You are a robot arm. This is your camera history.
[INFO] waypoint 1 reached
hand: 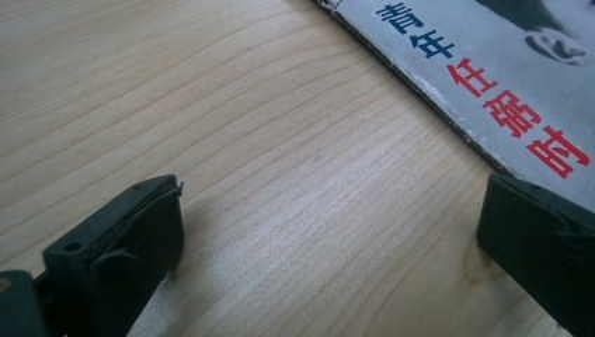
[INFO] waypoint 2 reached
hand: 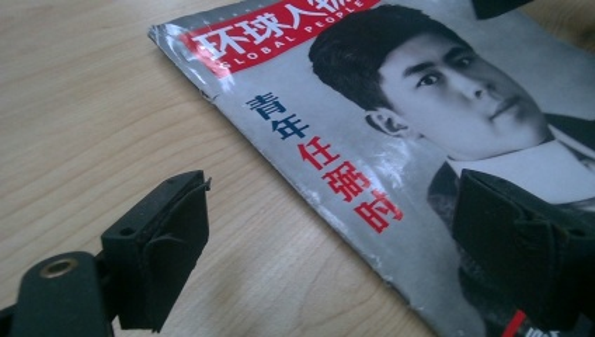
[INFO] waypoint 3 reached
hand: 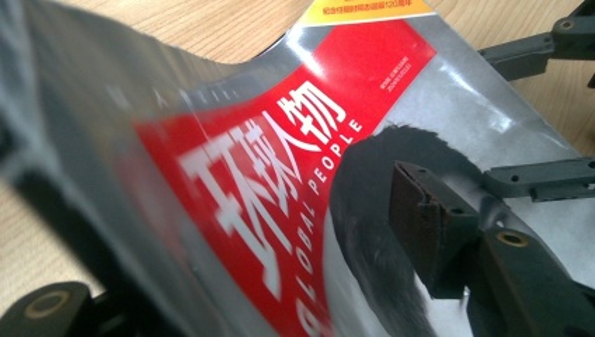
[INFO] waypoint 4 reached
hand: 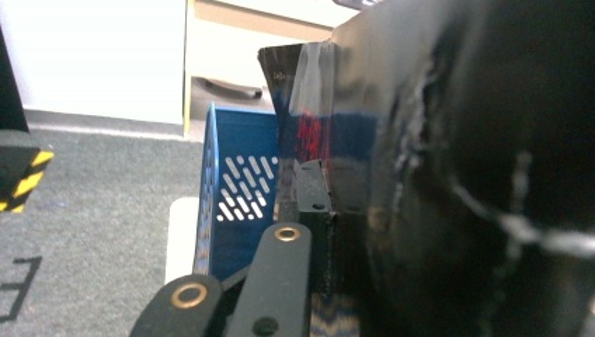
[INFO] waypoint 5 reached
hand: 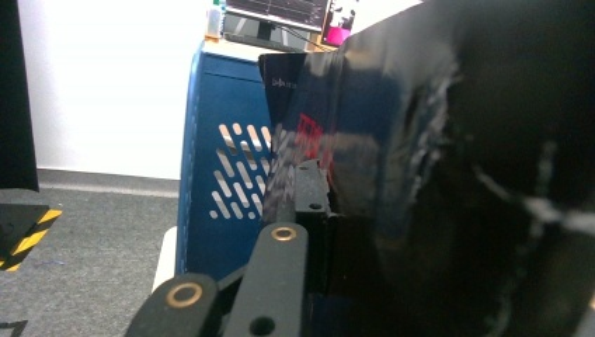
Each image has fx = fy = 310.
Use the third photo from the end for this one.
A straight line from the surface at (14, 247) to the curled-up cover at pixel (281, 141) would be 103 mm long.
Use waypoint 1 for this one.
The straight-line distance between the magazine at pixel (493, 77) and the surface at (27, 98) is 186 mm.
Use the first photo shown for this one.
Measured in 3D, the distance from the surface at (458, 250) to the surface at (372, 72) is 76 mm.
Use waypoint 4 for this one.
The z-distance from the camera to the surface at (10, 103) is 1063 mm.
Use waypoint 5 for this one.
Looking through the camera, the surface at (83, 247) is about 1154 mm away.
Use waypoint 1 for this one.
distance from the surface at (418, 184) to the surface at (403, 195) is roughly 7 mm
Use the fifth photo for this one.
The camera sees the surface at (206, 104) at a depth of 213 mm.
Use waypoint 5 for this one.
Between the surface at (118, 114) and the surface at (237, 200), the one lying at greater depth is the surface at (118, 114).
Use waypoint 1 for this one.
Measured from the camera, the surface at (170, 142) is 113 mm away.
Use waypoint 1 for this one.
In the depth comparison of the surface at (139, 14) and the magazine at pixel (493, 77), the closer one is the magazine at pixel (493, 77).
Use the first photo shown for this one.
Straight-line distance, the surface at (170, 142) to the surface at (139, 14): 75 mm.
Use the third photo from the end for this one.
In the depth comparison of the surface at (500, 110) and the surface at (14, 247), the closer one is the surface at (14, 247).
